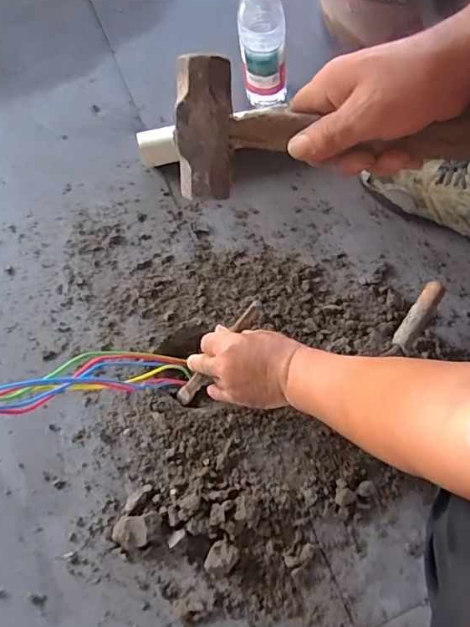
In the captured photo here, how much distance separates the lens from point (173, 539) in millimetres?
620

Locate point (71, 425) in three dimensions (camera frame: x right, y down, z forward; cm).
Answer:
(-21.1, 14.4, 68.0)

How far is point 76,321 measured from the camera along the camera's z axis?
71.4 cm

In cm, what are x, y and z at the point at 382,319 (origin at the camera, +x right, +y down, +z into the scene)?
(20.4, 0.8, 66.3)

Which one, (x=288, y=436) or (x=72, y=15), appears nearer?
(x=288, y=436)

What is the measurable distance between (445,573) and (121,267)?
56.7cm

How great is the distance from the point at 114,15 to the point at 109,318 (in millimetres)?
541

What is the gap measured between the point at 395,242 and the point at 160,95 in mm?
451

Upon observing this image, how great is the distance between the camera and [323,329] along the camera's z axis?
66.8 centimetres

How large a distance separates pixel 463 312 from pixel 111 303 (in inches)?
19.36

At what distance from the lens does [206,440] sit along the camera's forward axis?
2.141 ft

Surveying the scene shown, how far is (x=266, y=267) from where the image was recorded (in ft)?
2.312

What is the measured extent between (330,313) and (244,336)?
18.5cm

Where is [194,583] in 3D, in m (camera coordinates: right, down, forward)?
(-0.046, 0.322, 0.617)

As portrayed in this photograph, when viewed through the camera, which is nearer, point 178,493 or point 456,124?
point 456,124

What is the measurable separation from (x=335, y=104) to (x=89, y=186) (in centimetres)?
51.5

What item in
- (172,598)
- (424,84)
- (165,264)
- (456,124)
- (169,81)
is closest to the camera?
(424,84)

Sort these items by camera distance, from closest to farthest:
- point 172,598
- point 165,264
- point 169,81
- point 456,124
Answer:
point 456,124, point 172,598, point 165,264, point 169,81

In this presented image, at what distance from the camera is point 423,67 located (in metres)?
0.296

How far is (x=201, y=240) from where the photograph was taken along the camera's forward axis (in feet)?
2.379

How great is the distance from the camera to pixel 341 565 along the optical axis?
603 millimetres

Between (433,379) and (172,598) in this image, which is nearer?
(433,379)

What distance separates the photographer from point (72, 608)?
2.054 ft
